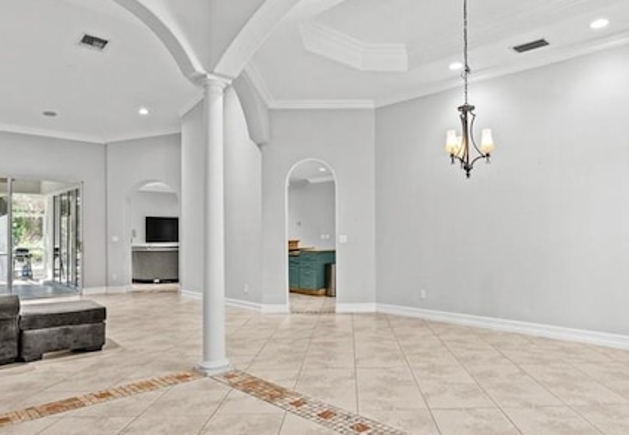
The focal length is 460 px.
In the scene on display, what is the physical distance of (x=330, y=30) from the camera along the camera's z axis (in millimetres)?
5451

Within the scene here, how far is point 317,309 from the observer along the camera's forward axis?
24.8 feet

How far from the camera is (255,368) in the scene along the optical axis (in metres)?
4.36

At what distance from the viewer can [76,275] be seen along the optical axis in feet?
34.0

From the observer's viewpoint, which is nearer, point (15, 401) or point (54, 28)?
point (15, 401)

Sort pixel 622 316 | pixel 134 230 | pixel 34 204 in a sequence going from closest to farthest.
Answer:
pixel 622 316 < pixel 34 204 < pixel 134 230

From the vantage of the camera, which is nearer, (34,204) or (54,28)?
(54,28)

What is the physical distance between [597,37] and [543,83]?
2.45 ft

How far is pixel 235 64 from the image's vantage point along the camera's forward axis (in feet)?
14.0

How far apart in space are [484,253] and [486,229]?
1.06ft

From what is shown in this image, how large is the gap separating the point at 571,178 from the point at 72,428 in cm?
527

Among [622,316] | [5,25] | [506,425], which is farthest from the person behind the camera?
[5,25]

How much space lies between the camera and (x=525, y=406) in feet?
10.3

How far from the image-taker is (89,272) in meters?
10.3

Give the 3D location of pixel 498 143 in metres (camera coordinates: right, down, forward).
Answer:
(2.42, -0.97, 5.75)

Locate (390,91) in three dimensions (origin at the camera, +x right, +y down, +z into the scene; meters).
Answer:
(1.15, -1.87, 6.77)

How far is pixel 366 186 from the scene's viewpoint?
7223 millimetres

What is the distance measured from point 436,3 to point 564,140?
2.17 metres

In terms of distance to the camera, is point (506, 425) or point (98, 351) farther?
point (98, 351)

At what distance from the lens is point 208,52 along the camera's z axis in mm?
4270

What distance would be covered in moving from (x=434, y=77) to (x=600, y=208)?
2750mm

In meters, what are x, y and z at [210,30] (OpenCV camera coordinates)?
(-0.89, -1.66, 4.27)

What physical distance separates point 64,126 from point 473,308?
28.0ft
